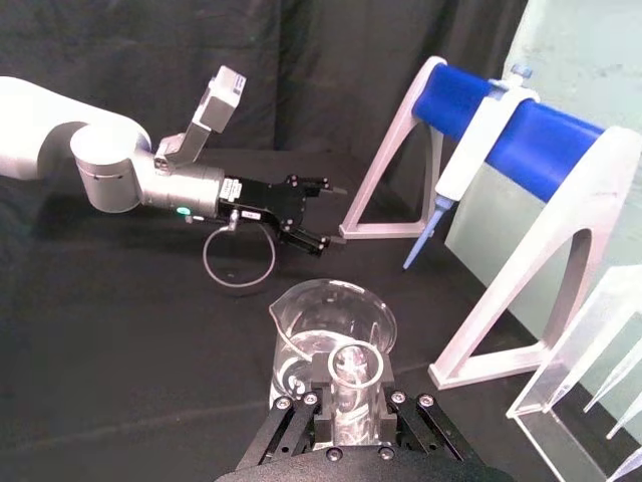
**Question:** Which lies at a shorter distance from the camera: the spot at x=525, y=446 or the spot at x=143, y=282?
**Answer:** The spot at x=525, y=446.

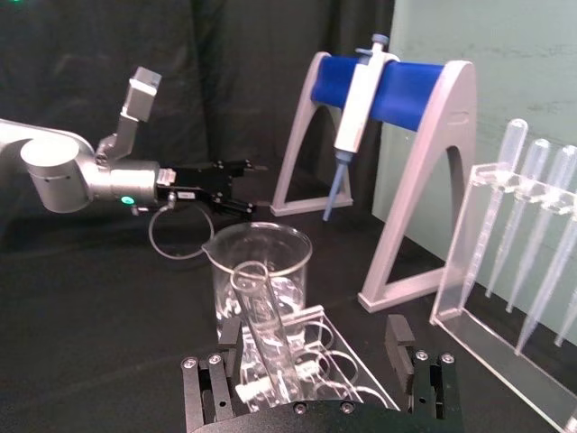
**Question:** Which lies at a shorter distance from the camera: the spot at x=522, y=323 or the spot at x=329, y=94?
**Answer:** The spot at x=522, y=323.

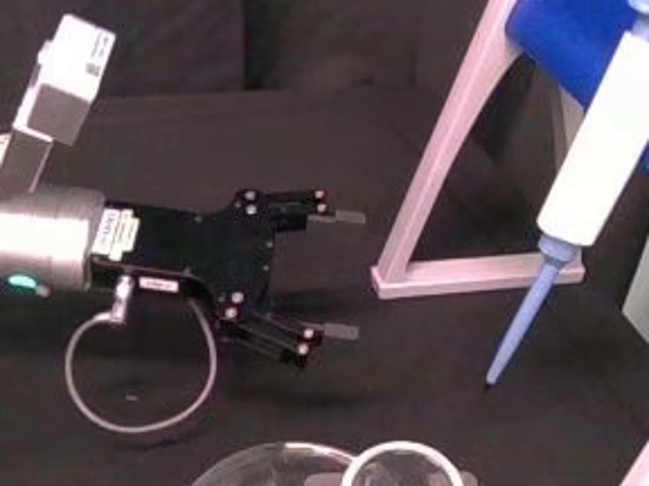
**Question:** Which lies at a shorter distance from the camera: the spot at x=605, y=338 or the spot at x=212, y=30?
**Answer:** The spot at x=605, y=338.

